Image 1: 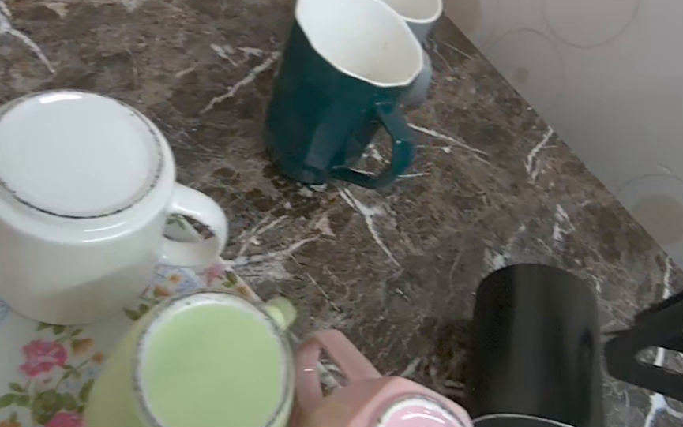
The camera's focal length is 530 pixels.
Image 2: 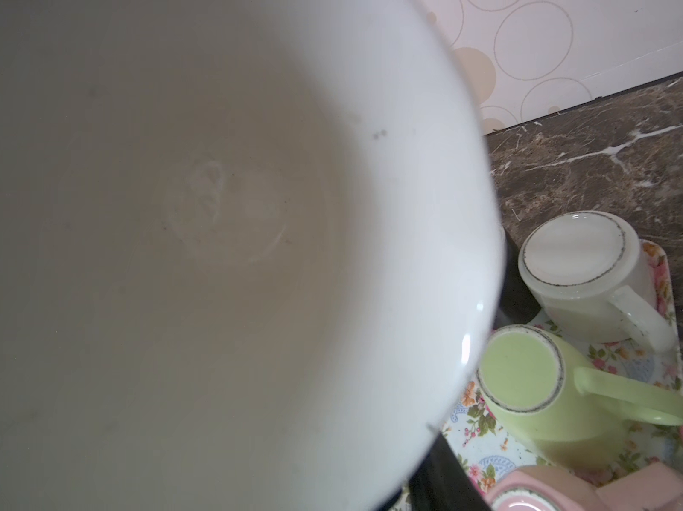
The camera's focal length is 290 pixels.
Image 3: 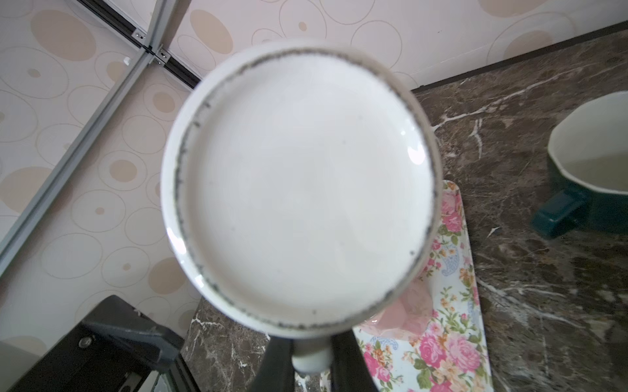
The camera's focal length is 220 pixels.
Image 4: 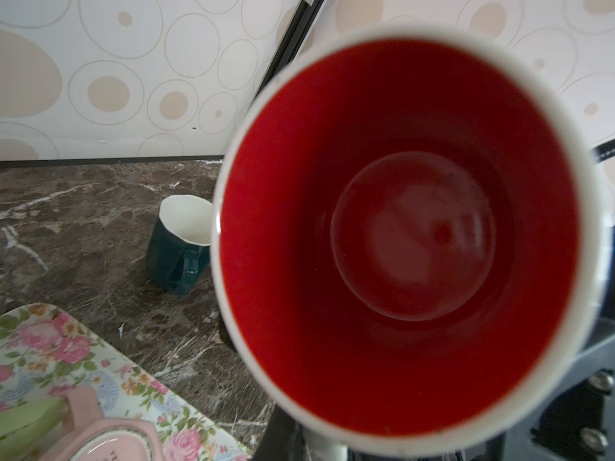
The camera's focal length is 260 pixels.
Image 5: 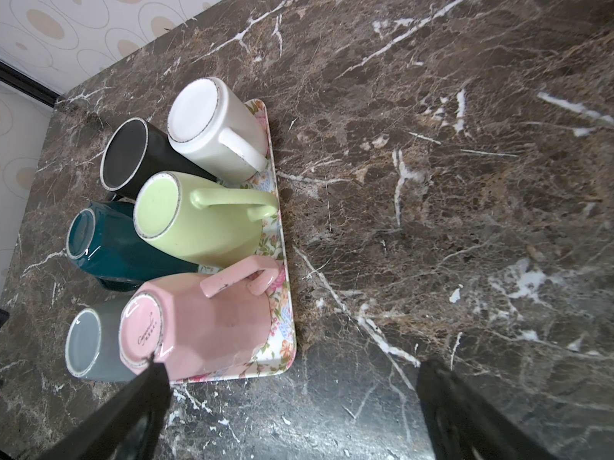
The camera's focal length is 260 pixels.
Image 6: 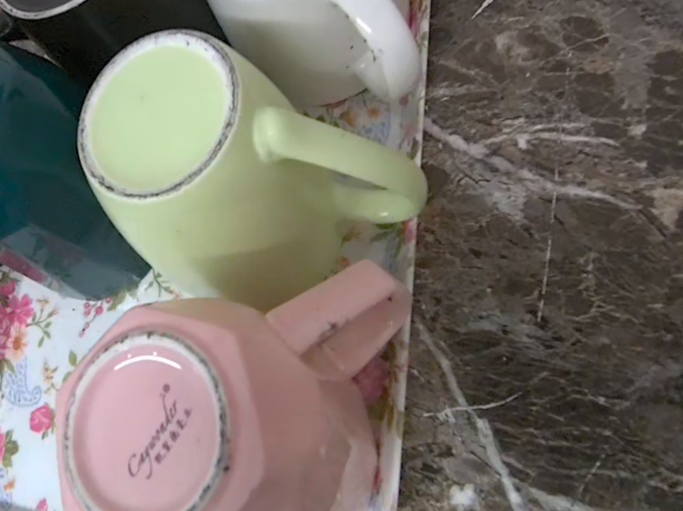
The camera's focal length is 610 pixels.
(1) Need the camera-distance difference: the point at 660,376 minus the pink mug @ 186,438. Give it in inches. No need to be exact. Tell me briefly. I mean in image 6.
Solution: Approximately 4 inches.
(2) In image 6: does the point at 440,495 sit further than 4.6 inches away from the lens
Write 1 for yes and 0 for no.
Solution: 1
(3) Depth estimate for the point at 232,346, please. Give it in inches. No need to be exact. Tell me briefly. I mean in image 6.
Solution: It's about 6 inches away.
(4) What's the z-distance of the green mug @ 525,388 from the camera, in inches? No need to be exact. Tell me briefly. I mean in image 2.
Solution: 7 inches from the camera.
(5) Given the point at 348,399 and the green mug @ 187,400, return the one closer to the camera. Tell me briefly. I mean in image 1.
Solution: The closer one is the green mug @ 187,400.
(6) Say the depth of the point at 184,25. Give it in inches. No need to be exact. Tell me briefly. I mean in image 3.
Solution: Roughly 22 inches from the viewpoint.
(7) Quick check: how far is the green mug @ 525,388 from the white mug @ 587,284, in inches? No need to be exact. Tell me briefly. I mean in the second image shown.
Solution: My estimate is 4 inches.
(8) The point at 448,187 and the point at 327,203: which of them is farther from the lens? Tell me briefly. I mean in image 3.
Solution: I'd go with the point at 448,187.
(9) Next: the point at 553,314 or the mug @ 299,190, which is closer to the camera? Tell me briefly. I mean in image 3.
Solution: That would be the mug @ 299,190.
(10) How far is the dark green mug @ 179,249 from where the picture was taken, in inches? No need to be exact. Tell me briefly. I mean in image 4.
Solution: It's 12 inches away.
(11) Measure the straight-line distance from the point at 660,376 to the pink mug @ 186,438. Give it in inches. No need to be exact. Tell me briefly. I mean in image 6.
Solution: Straight line: 7 inches.
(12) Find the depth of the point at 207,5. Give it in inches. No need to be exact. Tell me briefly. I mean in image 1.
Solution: It's roughly 18 inches from the lens.
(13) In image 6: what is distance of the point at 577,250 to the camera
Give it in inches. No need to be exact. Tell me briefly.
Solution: 10 inches, roughly.
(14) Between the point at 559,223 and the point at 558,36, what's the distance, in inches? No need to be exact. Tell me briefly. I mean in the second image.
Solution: Around 13 inches.
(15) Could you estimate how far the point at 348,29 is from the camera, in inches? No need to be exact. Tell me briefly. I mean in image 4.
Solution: 22 inches from the camera.
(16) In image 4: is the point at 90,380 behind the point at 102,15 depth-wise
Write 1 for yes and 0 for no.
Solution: 0
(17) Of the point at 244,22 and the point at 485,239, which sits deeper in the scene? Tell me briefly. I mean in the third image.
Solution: The farther one is the point at 244,22.
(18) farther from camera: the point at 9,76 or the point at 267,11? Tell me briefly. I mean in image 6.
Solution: The point at 267,11 is more distant.
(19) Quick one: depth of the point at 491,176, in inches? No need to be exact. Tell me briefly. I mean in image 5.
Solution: That's 9 inches.
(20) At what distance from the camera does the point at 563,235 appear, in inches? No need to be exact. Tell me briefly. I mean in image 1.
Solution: Maybe 19 inches.
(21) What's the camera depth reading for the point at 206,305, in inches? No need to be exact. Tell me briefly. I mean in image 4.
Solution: I'd estimate 16 inches.
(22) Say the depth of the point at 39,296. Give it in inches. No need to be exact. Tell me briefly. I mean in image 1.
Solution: I'd say 10 inches.
